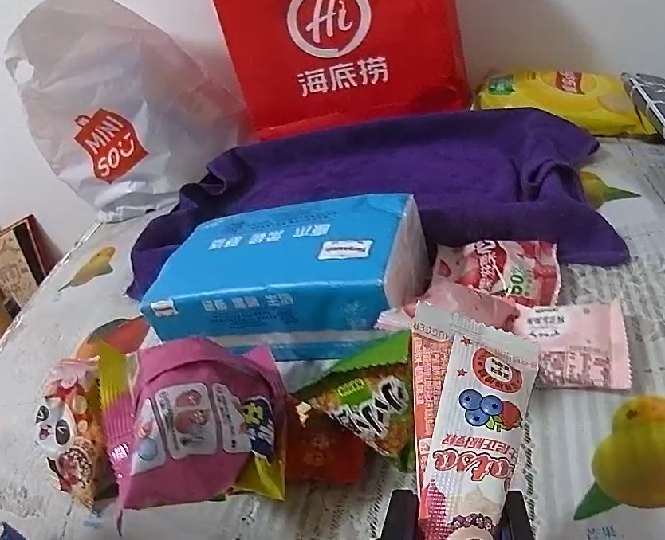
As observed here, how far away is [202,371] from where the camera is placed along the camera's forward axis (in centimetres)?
18.3

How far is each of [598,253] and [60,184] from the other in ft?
2.819

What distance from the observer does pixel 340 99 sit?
493 millimetres

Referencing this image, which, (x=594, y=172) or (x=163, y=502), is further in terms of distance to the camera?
(x=594, y=172)

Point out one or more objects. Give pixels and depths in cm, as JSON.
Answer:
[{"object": "red paper bag", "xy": [340, 15], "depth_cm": 43.9}, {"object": "white plastic bag", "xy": [104, 103], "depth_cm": 49.0}, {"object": "long pink wafer stick packet", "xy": [467, 469], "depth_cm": 9.9}, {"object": "blue tissue pack", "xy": [288, 278], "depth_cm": 24.7}, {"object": "purple cloth", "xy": [415, 174], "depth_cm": 43.6}]

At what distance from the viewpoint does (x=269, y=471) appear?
0.174m

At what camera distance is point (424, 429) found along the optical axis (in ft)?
0.353

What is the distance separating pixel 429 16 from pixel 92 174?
0.425 meters

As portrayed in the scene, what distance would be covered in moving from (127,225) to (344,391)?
1.610 ft

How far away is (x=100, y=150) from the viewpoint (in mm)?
555

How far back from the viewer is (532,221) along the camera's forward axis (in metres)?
0.282

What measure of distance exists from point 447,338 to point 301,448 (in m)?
0.109

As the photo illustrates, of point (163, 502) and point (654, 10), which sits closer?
point (163, 502)

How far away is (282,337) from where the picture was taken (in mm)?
268

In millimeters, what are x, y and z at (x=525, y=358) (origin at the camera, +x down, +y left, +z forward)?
(22, -49, 116)

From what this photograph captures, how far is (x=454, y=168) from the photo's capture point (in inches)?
16.75

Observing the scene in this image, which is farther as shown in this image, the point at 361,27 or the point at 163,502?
the point at 361,27

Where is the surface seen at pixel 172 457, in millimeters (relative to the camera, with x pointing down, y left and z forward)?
(61, 59, 157)
